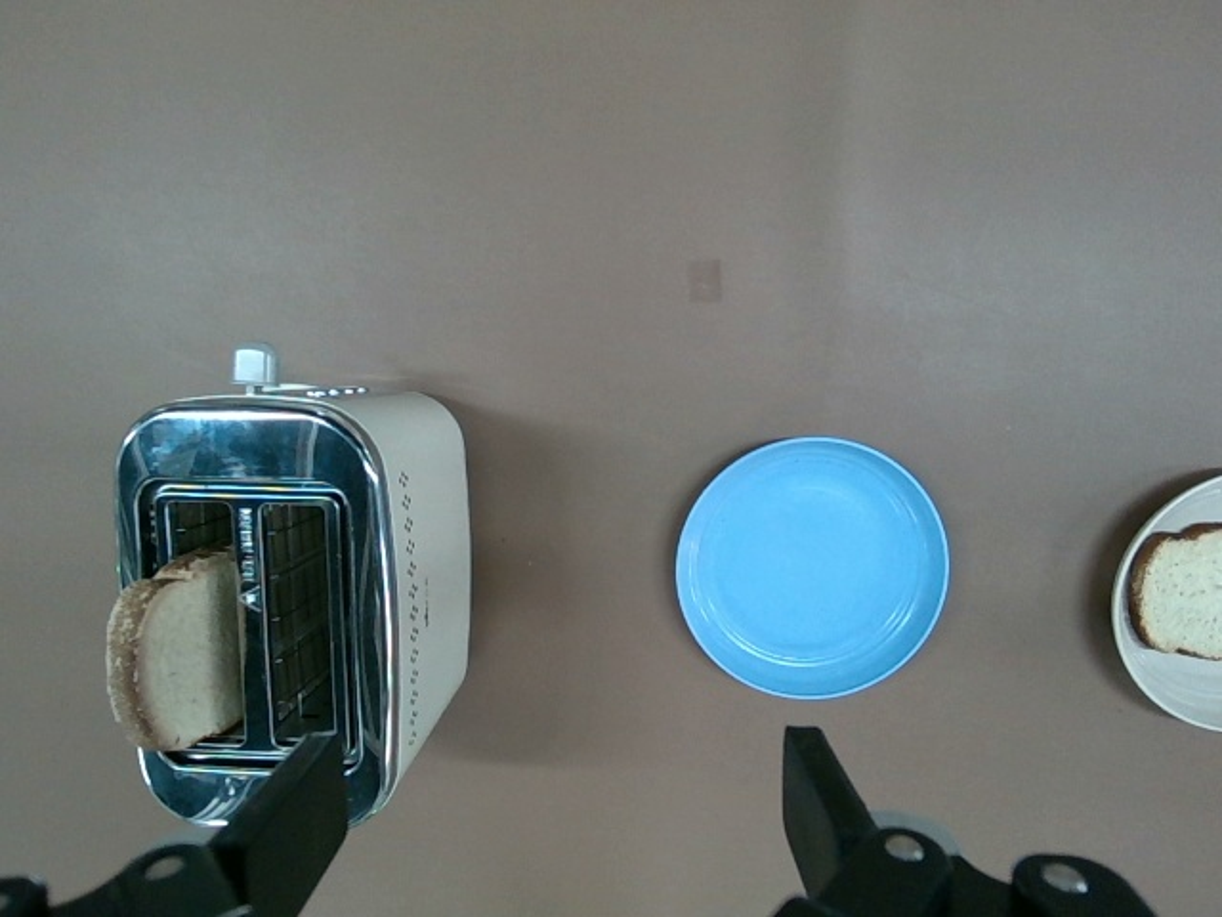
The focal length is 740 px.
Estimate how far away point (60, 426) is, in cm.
58.1
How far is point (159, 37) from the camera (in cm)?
53.6
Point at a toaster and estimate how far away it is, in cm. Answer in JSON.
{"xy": [333, 488], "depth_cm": 38.7}
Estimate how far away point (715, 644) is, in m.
0.560
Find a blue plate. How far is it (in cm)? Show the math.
Pixel: (812, 572)
Endpoints: (676, 568), (948, 568)
Size in the image = 948 - 676 = 272 px
Real size ≈ 19.7 cm
Distance = focal length × real size / size in the image = 740 × 19.7 / 272 = 53.6 cm
